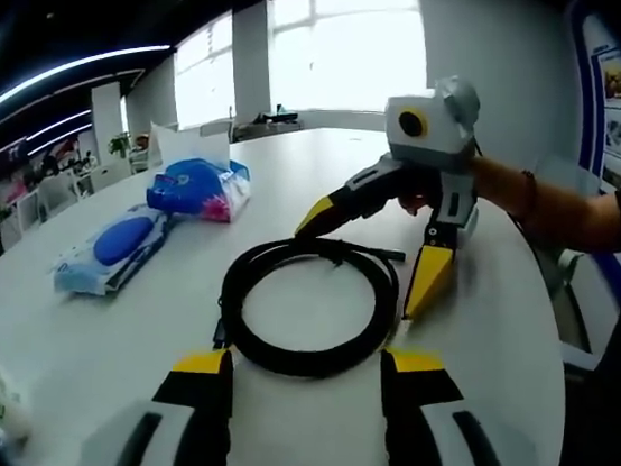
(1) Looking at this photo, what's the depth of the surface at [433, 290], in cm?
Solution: Somewhere near 13 centimeters.
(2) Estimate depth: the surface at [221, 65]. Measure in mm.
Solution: About 2638 millimeters.
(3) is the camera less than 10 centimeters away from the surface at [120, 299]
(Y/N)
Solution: N
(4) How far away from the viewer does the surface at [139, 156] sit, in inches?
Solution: It's 89 inches away.
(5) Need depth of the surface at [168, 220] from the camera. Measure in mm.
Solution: The depth is 288 millimeters.
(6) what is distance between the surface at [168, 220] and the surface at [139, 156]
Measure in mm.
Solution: 2916 millimeters or so.
